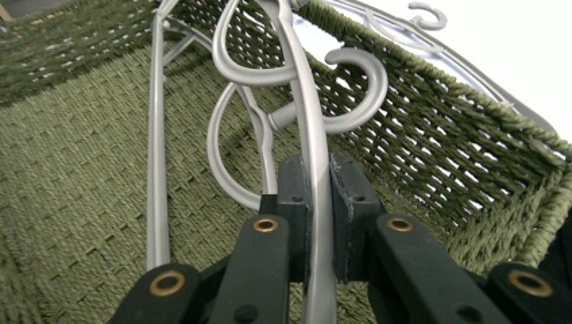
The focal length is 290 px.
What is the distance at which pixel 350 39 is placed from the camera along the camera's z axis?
7.79 inches

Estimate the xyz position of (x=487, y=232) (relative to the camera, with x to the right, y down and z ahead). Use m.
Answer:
(0.120, 0.042, 0.174)

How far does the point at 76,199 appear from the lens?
233 mm

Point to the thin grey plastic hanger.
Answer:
[306, 127]

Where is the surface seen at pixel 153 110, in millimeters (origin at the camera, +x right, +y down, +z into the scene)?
(-125, -49, 273)

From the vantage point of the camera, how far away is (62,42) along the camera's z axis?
278 millimetres

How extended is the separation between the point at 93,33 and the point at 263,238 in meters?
0.329

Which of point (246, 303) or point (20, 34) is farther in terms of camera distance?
point (20, 34)

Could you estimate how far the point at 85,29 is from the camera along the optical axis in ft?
0.932

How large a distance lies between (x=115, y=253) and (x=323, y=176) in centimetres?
19.1

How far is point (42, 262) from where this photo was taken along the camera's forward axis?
0.676ft

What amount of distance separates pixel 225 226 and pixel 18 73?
242 mm

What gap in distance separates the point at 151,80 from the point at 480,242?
30.4 cm

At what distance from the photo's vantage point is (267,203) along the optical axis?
86mm

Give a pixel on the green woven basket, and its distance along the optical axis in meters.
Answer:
(81, 203), 0.232 meters

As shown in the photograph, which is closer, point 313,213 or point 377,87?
point 313,213

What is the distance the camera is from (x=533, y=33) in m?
0.419

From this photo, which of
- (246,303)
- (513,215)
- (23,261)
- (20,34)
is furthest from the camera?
(20,34)

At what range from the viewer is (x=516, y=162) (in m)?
0.166
